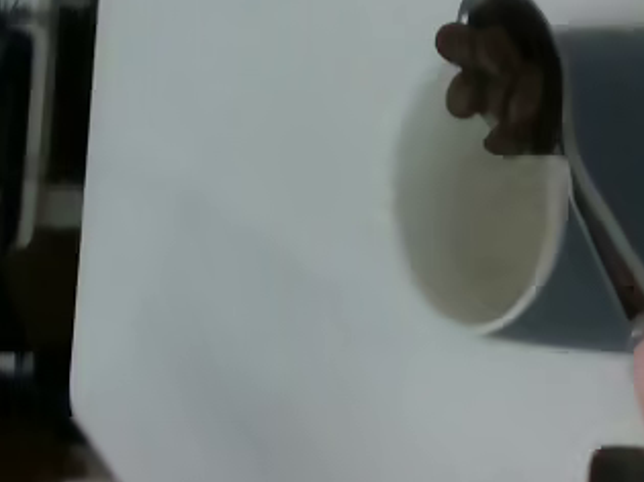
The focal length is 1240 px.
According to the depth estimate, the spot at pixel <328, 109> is 58.8cm from the camera.
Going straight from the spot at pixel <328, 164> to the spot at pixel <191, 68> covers 18.3cm.
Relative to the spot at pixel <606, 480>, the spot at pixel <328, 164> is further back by 46.7cm.
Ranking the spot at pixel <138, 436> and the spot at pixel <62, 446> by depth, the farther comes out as the spot at pixel <62, 446>.
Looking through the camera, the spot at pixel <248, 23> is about 66.7cm away.
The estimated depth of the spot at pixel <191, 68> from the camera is 73.8cm.
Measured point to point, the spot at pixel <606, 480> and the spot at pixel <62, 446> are 225.1cm apart.
